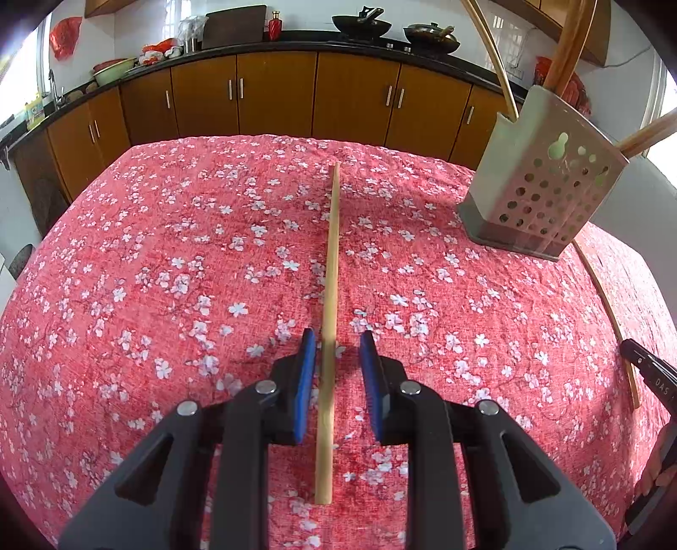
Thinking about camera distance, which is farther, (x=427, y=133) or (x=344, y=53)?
(x=427, y=133)

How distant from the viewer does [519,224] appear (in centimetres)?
18.3

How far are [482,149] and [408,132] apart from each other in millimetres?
460

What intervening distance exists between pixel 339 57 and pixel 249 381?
4.196 ft

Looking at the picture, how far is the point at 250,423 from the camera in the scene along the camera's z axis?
0.194 ft

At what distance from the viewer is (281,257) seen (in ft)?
0.547

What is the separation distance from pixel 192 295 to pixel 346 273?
97mm

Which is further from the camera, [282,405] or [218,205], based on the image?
[218,205]

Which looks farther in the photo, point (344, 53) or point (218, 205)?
point (344, 53)

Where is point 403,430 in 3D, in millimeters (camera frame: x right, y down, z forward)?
(19, 45, 65)

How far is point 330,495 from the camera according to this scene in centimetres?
8.2

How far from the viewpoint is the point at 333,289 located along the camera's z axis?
152 mm

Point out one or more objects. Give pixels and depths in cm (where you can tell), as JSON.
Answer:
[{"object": "red flowered tablecloth", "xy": [148, 275], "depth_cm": 14.2}, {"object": "wooden chopstick", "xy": [331, 296], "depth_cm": 14.9}, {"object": "grey perforated utensil holder", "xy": [546, 190], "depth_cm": 15.2}, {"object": "counter", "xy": [296, 46]}]

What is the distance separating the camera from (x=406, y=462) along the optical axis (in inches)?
3.78

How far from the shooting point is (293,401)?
7.1 cm

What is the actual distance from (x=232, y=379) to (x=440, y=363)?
0.110 metres

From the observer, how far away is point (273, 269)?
159 mm

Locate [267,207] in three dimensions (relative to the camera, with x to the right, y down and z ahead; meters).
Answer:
(-0.056, -0.054, 0.197)
